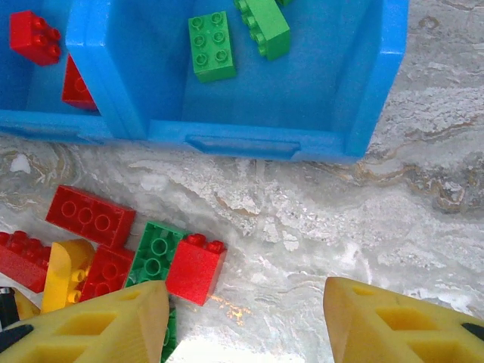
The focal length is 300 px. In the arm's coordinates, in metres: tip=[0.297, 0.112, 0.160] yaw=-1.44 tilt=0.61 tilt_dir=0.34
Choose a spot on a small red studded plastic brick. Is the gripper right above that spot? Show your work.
Small red studded plastic brick: pixel (34, 39)
Spot straight below the gripper: (271, 253)
Offset right in the image ≈ -0.191 m
Offset up in the image ≈ 0.181 m
Image right, in the arm's axes = (cos(yaw), sin(yaw)) = (cos(-1.44), sin(-1.44)) = (0.130, -0.991)
Image up, in the arm's axes = (-sin(yaw), cos(yaw)) = (0.991, 0.130)
Move = offset right · image right + offset up · image up = -0.191 · (0.130, -0.991) + 0.181 · (0.991, 0.130) = (0.155, 0.213) m
Target = tip + move = (0.297, 0.112) + (0.155, 0.213) = (0.452, 0.325) m
Distance to move = √(0.155² + 0.213²) = 0.263 m
Lined up (within 0.02 m)? 0.263 ≥ 0.02, so no
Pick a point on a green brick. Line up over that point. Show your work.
Green brick: pixel (212, 56)
Spot straight below the gripper: (271, 253)
Offset right in the image ≈ -0.039 m
Offset up in the image ≈ 0.154 m
Image right, in the arm's axes = (cos(yaw), sin(yaw)) = (cos(-1.44), sin(-1.44)) = (0.130, -0.991)
Image up, in the arm's axes = (-sin(yaw), cos(yaw)) = (0.991, 0.130)
Move = offset right · image right + offset up · image up = -0.039 · (0.130, -0.991) + 0.154 · (0.991, 0.130) = (0.148, 0.059) m
Target = tip + move = (0.297, 0.112) + (0.148, 0.059) = (0.445, 0.171) m
Distance to move = √(0.148² + 0.059²) = 0.159 m
Lined up to begin with (within 0.02 m)? 0.159 ≥ 0.02, so no
